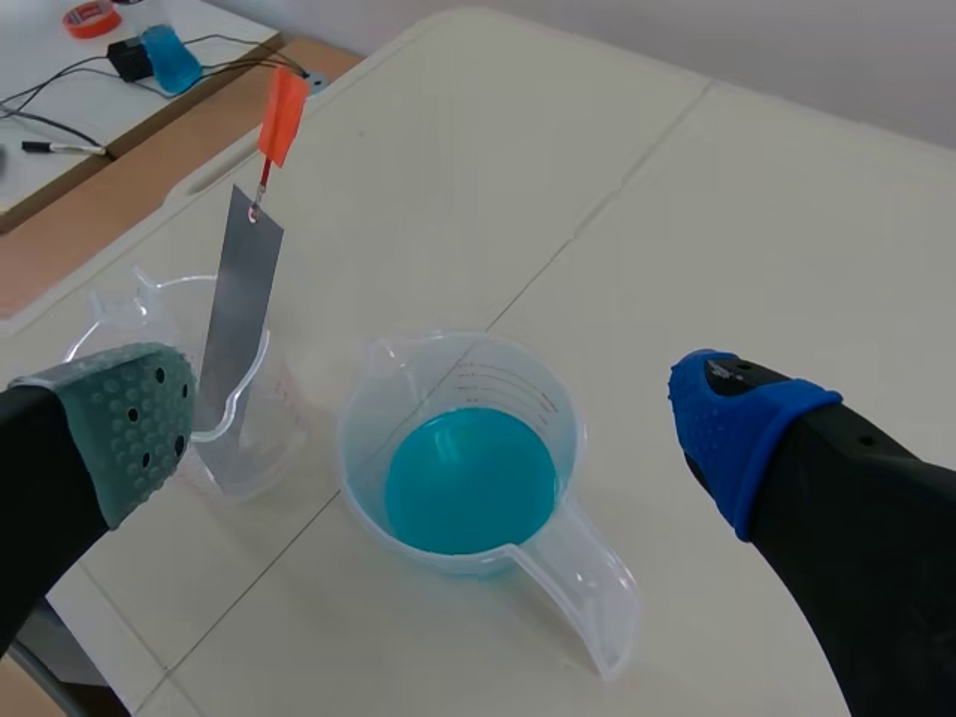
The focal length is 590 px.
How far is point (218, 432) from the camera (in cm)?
24.2
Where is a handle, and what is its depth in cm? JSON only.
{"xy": [569, 559], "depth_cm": 20.3}
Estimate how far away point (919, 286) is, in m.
0.337
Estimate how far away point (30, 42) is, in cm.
101.5
